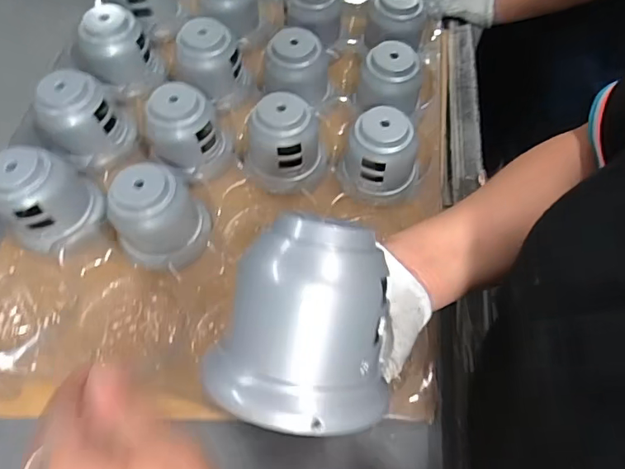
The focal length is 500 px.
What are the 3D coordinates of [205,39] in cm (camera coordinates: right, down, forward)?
(-11.9, -21.9, 56.8)

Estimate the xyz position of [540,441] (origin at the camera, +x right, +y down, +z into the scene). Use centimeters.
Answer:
(9.3, 8.4, 19.7)

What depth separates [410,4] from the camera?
608 mm

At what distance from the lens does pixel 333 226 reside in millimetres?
216

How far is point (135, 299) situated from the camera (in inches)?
19.00

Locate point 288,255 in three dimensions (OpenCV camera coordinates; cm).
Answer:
(-1.0, 0.9, 21.2)

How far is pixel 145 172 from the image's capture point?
18.42 inches

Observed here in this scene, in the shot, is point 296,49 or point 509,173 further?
point 296,49

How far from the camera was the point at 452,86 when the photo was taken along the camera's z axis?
2.162 feet

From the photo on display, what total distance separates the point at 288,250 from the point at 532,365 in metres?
0.119

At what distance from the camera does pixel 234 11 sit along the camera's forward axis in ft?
2.080

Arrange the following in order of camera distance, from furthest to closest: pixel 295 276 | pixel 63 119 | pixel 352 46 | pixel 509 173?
pixel 352 46, pixel 63 119, pixel 509 173, pixel 295 276

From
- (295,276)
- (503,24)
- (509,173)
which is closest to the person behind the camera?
(295,276)

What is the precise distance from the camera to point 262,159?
0.573m

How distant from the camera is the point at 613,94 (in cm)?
32.9

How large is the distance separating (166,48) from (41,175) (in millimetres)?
289

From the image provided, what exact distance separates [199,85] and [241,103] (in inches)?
2.06

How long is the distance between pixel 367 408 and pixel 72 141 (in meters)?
0.465

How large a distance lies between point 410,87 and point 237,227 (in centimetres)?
24.7

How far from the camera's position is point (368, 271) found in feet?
0.719

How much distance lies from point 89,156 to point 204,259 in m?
0.186

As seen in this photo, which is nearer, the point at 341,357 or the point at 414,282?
the point at 341,357

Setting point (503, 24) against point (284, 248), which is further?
point (503, 24)
